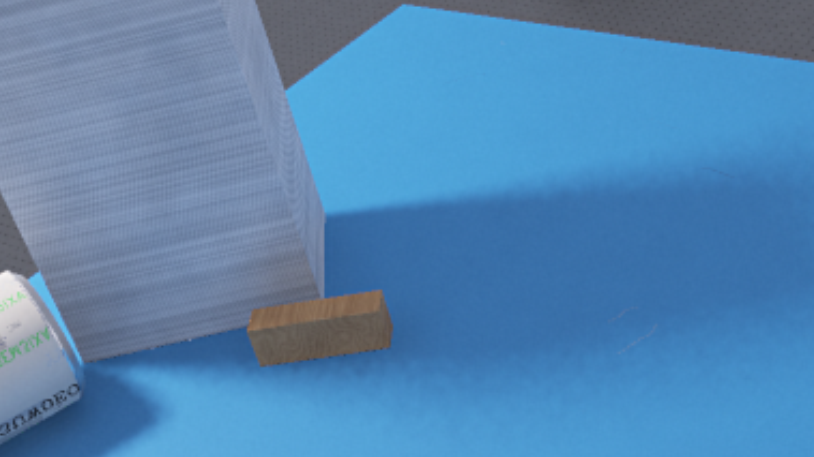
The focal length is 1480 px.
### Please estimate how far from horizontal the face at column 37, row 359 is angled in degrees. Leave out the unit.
73

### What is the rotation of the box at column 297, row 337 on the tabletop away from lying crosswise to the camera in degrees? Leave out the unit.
5

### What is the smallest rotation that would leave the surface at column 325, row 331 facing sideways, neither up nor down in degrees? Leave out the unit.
1

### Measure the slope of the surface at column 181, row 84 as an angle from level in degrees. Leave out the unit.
90

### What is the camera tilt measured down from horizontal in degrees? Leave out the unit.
32

